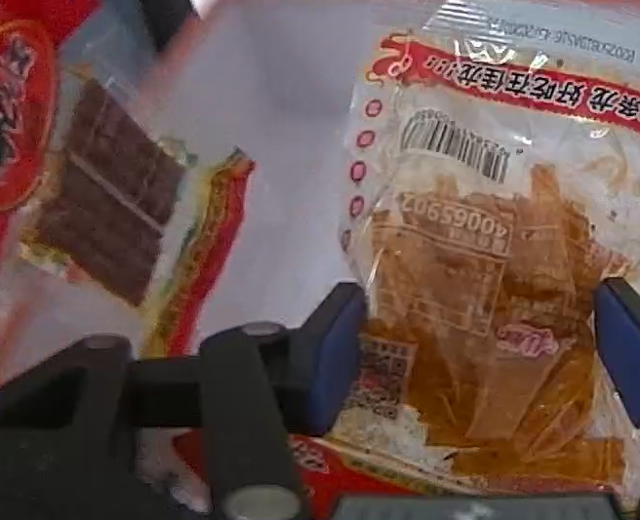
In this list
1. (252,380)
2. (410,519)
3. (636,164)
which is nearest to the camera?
(410,519)

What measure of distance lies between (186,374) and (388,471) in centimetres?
5.6

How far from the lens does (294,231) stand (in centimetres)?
42.3

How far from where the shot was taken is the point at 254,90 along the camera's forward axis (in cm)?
41.7

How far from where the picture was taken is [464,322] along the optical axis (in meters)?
0.134

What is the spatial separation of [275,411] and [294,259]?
332 millimetres

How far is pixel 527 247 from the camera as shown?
13.2 centimetres

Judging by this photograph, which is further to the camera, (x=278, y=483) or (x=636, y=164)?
(x=636, y=164)

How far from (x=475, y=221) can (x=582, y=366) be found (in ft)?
0.113

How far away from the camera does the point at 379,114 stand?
0.144 m

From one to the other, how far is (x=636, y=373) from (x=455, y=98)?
0.221 feet

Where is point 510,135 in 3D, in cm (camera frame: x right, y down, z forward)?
(3.7, -2.4, 13.6)

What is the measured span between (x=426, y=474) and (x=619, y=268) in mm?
54

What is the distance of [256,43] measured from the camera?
412mm

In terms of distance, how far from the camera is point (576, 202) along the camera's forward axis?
5.20 inches

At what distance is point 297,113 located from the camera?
1.491ft

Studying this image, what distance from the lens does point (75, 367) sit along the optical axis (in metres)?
0.092

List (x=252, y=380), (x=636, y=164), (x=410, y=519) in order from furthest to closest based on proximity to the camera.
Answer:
(x=636, y=164), (x=252, y=380), (x=410, y=519)

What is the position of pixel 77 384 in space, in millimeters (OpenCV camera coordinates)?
(-32, 17, 91)

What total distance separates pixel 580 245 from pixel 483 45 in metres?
0.046

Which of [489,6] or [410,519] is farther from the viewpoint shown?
[489,6]

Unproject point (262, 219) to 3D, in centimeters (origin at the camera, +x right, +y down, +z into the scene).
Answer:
(-3.4, -2.3, 42.5)
